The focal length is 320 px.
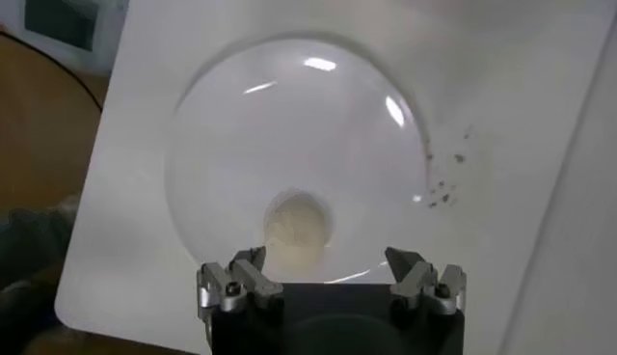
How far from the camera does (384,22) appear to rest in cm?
38.9

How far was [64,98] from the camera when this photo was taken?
3.405 ft

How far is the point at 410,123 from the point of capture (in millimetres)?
381

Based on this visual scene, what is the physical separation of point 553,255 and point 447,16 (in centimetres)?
34.2

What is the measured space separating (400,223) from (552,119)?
0.251m

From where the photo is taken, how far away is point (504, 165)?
0.422m

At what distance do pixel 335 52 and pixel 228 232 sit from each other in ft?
0.815

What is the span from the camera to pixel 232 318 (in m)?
0.137

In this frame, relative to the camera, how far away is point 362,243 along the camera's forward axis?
1.329 ft

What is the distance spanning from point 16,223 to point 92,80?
1.518 feet

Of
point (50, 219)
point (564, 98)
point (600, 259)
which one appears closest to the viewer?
point (600, 259)

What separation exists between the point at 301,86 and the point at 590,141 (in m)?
0.382

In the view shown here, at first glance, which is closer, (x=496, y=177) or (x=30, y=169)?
(x=496, y=177)

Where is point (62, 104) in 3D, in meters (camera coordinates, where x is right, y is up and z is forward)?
(-0.832, 0.247, 1.041)

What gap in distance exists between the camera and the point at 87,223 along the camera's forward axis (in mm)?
378

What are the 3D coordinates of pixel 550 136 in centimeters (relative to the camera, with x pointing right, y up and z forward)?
(32.3, 5.7, 42.2)

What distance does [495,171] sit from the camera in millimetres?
423

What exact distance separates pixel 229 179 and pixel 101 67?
0.725 m

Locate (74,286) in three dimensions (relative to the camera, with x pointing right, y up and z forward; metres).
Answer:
(-0.291, -0.131, 0.383)

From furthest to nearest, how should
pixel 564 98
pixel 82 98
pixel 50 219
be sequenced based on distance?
pixel 82 98
pixel 50 219
pixel 564 98

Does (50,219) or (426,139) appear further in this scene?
(50,219)

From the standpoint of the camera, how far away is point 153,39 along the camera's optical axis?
0.366 metres

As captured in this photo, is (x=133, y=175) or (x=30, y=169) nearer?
(x=133, y=175)
